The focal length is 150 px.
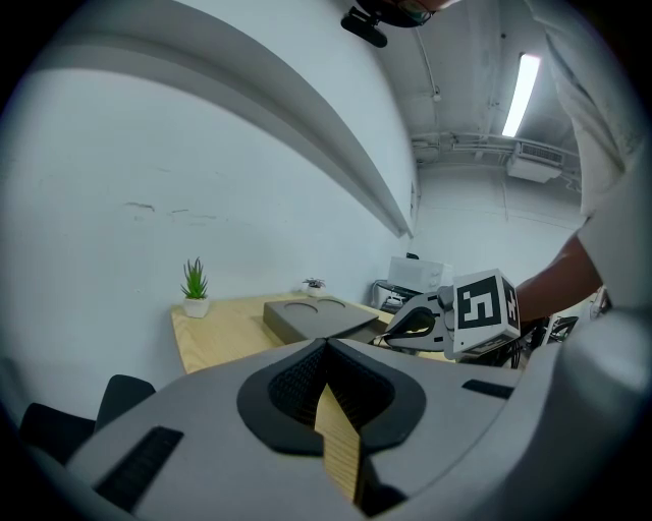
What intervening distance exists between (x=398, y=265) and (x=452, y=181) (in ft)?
9.496

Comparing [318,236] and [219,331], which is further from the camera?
[318,236]

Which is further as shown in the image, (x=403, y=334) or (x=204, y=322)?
(x=204, y=322)

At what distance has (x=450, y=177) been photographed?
2469mm

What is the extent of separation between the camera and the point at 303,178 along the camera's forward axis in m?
0.621

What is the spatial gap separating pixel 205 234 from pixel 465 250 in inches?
138.02

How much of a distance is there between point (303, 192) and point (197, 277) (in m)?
0.523

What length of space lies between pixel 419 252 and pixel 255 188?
318.4 cm

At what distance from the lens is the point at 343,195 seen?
2.943ft

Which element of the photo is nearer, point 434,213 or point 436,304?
point 436,304

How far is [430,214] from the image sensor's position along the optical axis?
8.989 feet

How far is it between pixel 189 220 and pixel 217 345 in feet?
1.069

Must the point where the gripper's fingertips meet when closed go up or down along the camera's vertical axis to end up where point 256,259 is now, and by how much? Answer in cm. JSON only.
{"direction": "up", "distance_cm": 5.9}

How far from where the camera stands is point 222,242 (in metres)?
0.408

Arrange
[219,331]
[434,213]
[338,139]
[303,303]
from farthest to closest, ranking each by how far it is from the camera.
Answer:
[434,213] → [338,139] → [303,303] → [219,331]

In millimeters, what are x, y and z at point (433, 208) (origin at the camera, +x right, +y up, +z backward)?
(2219, 1108, -2701)

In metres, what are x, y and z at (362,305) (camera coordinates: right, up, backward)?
(0.154, -0.188, -0.628)

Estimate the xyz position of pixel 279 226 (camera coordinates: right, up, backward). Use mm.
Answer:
(-177, 135, -568)

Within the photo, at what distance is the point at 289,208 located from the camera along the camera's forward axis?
0.593 meters

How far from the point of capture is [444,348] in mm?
154

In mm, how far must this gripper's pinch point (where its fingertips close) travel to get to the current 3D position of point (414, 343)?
168

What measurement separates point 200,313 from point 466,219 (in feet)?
12.185

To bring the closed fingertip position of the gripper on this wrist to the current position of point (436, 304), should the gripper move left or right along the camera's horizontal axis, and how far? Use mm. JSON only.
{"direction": "right", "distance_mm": 158}

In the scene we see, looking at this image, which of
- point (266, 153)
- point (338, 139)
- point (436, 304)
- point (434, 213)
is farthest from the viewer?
point (434, 213)

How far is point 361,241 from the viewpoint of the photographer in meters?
1.192

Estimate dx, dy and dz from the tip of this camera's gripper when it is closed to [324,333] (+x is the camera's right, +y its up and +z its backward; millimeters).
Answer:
(-10, -74, -149)

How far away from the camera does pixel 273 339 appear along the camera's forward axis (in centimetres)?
28.9
